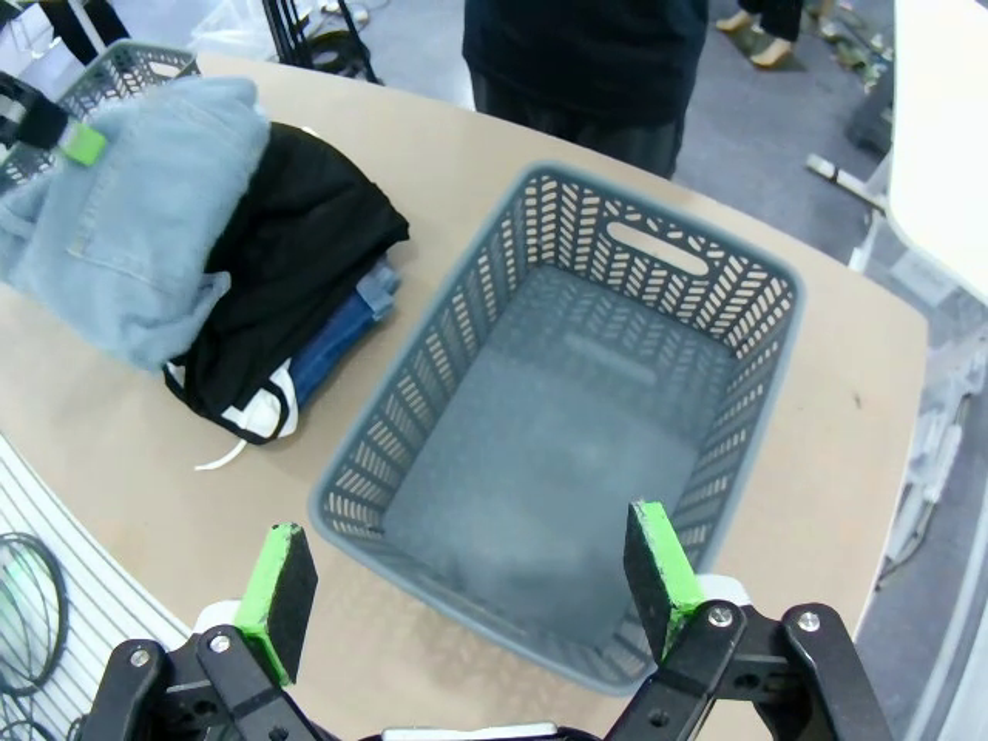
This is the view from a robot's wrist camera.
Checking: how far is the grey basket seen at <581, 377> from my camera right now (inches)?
18.1
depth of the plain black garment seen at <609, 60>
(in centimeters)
58.6
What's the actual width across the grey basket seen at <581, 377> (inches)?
8.7
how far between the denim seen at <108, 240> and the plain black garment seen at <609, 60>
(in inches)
22.2
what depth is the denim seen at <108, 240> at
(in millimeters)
300
